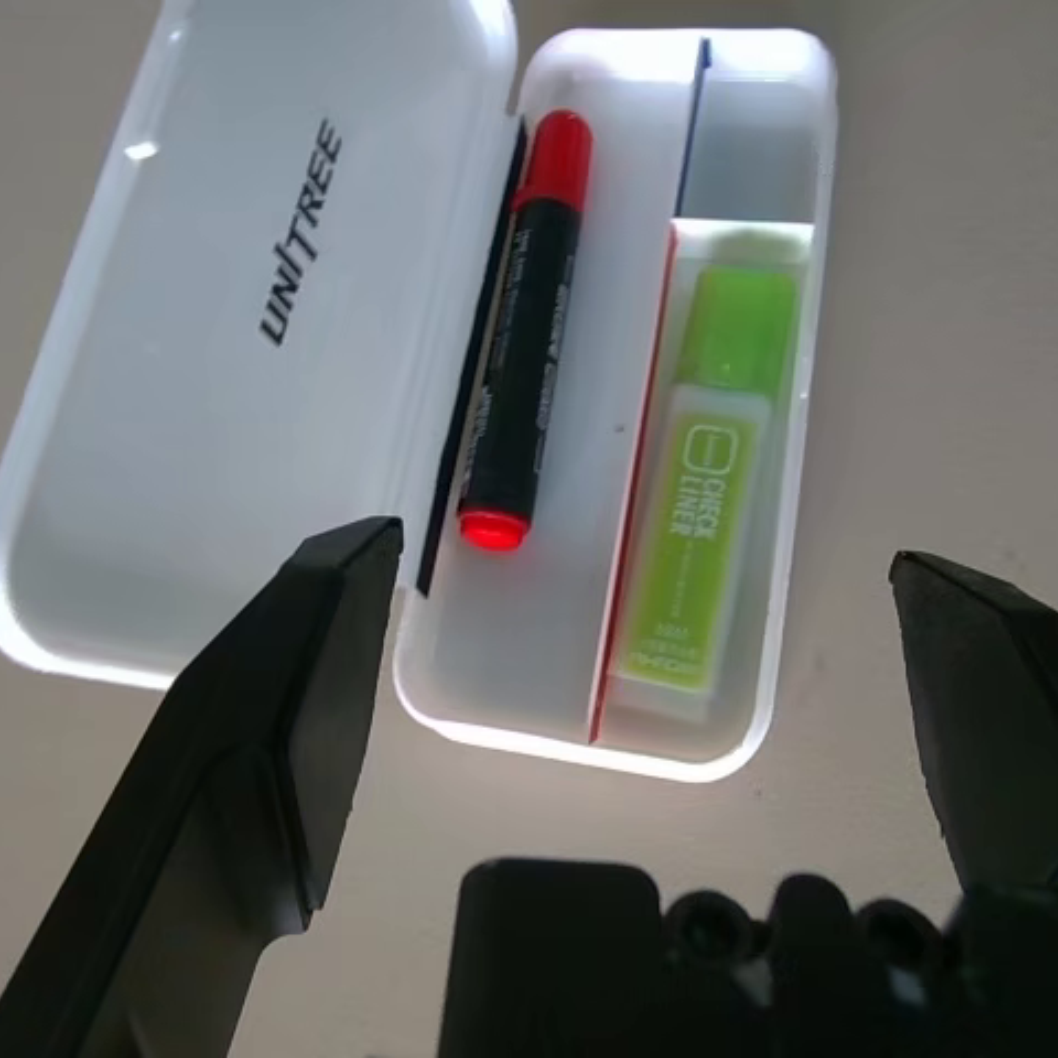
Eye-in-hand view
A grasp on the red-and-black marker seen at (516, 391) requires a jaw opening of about 0.6in.
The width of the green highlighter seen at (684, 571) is 0.9in.
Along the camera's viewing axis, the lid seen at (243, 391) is 7.0in out.
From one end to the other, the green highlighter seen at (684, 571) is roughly 4.3in.
